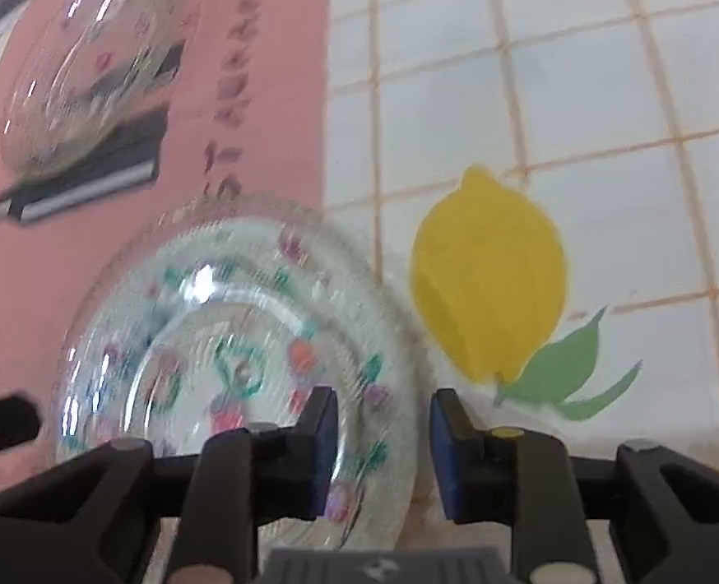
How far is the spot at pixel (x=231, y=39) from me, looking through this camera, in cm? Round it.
About 26 cm

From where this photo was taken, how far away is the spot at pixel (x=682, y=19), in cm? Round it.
About 17 cm

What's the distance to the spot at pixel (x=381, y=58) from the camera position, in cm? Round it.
About 22 cm

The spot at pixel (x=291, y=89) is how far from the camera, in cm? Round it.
About 23 cm

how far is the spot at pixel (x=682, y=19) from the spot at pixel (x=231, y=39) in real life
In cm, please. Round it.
About 19 cm

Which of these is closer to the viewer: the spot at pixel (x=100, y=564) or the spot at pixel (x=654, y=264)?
The spot at pixel (x=100, y=564)

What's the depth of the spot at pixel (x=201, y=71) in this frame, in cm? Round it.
About 26 cm

